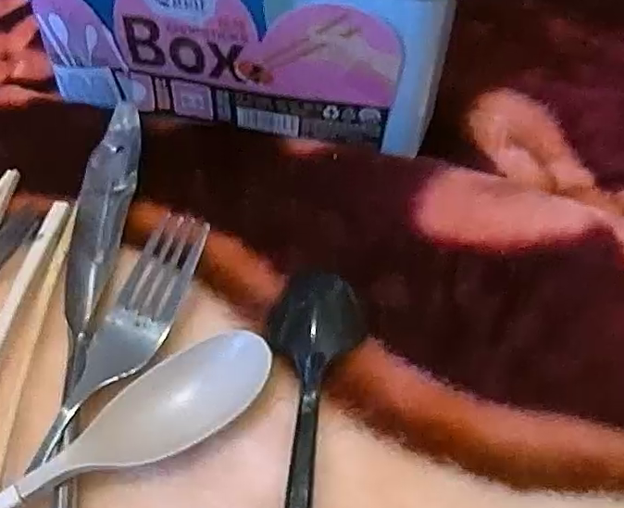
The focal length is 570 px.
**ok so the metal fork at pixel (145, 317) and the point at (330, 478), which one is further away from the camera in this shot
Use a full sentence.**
Comparing the metal fork at pixel (145, 317) with the point at (330, 478), the object at greater depth is the metal fork at pixel (145, 317).

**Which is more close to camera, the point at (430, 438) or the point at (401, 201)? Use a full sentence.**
Of the two, the point at (430, 438) and the point at (401, 201), the one nearest the camera is the point at (430, 438).

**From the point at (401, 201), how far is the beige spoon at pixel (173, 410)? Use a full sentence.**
distance from the point at (401, 201) to the beige spoon at pixel (173, 410) is roughly 10.9 cm

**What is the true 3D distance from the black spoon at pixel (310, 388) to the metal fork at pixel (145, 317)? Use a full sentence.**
Measured point to point, the black spoon at pixel (310, 388) and the metal fork at pixel (145, 317) are 5.5 cm apart.

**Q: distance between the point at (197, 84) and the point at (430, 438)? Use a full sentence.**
The vector from the point at (197, 84) to the point at (430, 438) has a length of 16.4 cm.

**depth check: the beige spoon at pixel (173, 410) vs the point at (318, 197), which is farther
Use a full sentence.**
Comparing the point at (318, 197) and the beige spoon at pixel (173, 410), the more distant object is the point at (318, 197).

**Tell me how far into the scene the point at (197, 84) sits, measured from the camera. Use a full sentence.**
From where the picture was taken, the point at (197, 84) is about 22.4 cm away.

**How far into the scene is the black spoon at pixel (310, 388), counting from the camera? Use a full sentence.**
The distance from the camera to the black spoon at pixel (310, 388) comes out to 15.2 cm.

